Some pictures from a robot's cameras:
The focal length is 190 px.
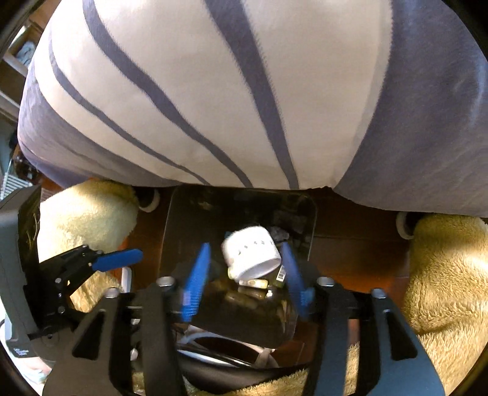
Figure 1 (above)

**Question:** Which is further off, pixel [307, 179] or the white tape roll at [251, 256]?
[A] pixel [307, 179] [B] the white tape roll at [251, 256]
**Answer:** A

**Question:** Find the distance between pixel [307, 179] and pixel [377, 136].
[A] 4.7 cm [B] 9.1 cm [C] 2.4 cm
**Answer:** B

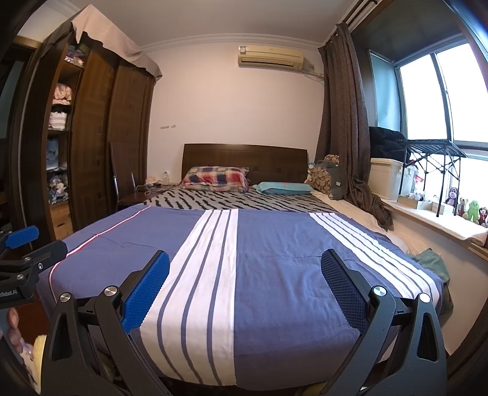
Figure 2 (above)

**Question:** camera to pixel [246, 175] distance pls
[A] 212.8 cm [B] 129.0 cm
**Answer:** A

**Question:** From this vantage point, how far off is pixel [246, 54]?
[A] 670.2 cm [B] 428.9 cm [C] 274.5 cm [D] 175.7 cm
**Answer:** D

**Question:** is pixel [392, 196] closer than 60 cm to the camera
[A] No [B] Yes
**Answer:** A

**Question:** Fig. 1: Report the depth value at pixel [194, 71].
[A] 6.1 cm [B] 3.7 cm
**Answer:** A

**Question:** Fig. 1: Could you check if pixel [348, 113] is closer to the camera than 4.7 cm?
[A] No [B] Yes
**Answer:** A

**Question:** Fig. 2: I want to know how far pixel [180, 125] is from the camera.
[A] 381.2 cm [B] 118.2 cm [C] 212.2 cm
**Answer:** C

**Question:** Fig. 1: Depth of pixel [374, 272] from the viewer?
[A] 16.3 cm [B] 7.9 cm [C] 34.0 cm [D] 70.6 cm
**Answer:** C

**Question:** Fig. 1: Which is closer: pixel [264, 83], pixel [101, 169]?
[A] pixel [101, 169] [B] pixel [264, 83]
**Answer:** B

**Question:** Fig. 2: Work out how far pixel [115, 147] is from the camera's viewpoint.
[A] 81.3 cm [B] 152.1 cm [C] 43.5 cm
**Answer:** B

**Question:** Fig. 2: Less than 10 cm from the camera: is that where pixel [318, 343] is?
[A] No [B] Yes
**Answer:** A

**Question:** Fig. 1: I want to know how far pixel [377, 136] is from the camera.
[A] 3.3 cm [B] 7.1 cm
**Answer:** B

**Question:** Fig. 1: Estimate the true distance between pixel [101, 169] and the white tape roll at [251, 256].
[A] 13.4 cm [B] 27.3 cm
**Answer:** B

